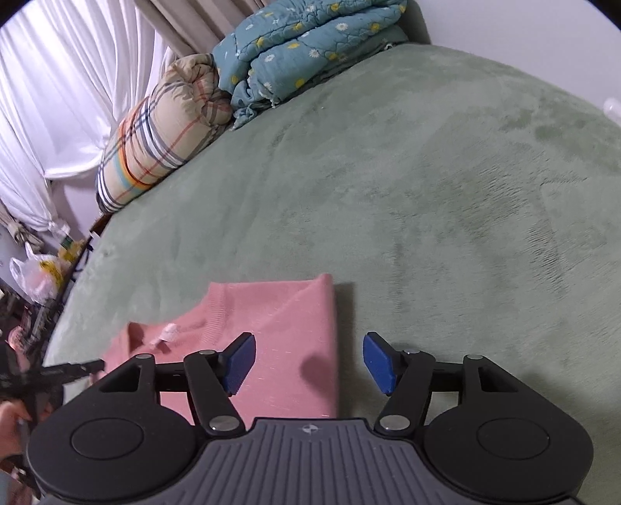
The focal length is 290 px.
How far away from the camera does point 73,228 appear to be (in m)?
1.71

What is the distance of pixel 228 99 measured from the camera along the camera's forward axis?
866 millimetres

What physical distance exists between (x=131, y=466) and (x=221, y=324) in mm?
210

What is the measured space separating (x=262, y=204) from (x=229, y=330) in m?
0.19

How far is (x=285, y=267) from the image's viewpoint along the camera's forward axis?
0.27m

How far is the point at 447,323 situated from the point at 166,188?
855 millimetres

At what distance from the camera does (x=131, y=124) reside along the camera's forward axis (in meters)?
0.84

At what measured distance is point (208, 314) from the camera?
10.24 inches

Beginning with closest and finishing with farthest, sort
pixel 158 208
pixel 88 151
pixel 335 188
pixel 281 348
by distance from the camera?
pixel 281 348
pixel 335 188
pixel 158 208
pixel 88 151

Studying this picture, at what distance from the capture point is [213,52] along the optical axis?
833 millimetres

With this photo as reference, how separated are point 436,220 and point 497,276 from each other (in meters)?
0.07

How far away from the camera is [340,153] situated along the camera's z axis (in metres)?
0.35

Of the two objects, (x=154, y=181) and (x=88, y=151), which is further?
(x=88, y=151)

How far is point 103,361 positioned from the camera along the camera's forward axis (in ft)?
1.03

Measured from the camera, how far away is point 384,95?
0.43 meters

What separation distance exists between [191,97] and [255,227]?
0.74 meters

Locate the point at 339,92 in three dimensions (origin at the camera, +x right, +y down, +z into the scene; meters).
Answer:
(0.062, -0.394, 0.552)

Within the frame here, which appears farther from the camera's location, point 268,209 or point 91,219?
point 91,219

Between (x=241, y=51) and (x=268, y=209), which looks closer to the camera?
(x=268, y=209)

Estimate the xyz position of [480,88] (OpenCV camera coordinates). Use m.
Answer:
(0.248, -0.266, 0.308)

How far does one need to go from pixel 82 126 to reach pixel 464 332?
6.378 ft

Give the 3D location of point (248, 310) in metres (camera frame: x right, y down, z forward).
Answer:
(-0.053, 0.034, 0.240)

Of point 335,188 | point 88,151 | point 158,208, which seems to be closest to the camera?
point 335,188
